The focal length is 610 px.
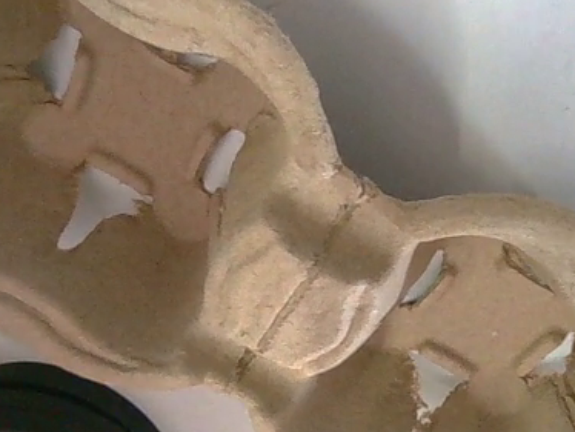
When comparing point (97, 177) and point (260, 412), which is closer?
point (260, 412)

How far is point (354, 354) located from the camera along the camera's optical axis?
17.3cm

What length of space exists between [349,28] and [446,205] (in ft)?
0.167

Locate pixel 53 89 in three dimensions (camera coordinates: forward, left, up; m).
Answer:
(0.169, 0.062, 0.033)

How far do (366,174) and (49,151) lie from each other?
0.281 ft

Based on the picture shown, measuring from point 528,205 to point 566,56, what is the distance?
0.041 meters

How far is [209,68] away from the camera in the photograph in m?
0.154

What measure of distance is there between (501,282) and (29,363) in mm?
166

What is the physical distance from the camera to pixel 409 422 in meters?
0.170

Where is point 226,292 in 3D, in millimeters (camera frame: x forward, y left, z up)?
(132, 13, -17)

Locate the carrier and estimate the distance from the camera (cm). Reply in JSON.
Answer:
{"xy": [312, 268], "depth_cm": 12.2}

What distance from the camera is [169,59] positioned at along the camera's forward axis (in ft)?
0.510

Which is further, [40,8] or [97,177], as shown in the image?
[97,177]

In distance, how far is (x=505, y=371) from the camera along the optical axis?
17.3 centimetres

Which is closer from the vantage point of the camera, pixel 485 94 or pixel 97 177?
pixel 485 94

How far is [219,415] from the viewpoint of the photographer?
0.216m

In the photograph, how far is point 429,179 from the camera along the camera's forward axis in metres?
0.153

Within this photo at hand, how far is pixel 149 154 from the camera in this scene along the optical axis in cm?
17.0
